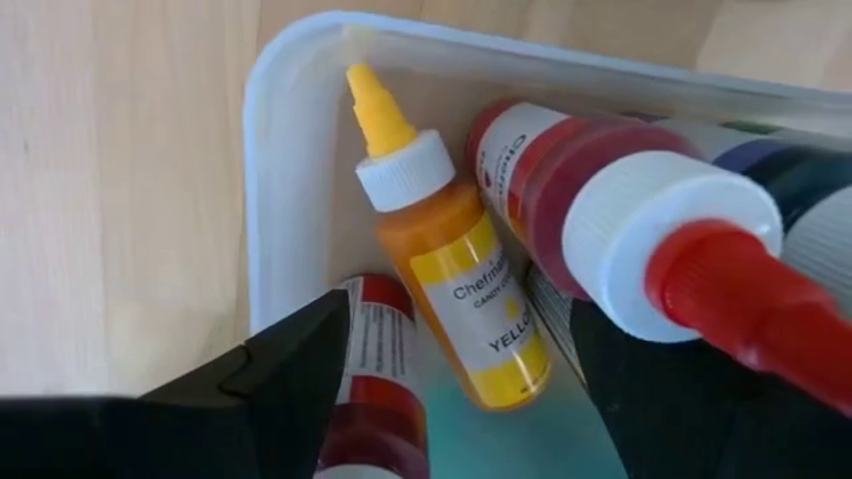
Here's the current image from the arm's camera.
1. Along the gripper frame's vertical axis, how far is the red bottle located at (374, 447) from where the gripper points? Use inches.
0.8 inches down
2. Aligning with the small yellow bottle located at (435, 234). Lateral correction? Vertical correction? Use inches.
0.3 inches left; 0.5 inches up
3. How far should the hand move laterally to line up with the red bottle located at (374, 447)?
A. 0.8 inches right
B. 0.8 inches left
B
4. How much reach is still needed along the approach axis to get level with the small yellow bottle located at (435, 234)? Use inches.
0.7 inches
